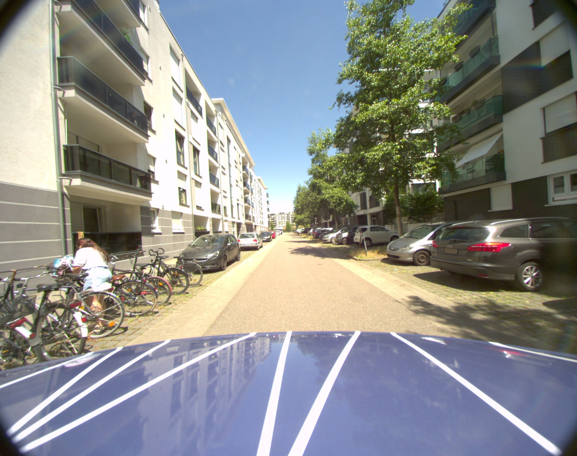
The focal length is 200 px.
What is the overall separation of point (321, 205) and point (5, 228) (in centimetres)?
1948

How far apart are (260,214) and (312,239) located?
2737cm

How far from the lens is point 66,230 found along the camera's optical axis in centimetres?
653

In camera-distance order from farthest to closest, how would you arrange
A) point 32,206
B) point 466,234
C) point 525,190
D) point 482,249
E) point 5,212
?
point 525,190
point 32,206
point 5,212
point 466,234
point 482,249

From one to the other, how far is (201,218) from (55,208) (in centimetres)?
1227

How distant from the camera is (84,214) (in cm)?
970

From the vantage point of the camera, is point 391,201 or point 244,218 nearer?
point 391,201

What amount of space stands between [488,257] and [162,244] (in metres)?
13.4

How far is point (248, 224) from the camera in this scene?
121 feet

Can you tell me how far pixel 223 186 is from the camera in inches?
938

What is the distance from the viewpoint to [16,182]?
5413mm

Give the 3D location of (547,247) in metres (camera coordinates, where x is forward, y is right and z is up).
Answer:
(4.21, 5.36, -0.35)

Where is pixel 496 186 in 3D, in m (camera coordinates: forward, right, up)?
(10.37, 10.62, 2.26)

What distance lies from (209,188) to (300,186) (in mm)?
38968

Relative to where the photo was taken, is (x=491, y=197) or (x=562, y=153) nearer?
(x=562, y=153)

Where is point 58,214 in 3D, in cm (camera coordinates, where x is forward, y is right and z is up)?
(625, -713, 49)

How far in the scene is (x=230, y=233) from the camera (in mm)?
25342

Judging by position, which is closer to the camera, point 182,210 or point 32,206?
point 32,206

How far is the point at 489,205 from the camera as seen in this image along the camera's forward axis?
10.9m

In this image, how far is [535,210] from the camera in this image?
29.2 ft

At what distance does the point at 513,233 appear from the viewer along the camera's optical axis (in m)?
4.33

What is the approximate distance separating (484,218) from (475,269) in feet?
32.3

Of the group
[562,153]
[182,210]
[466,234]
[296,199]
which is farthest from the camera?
[296,199]
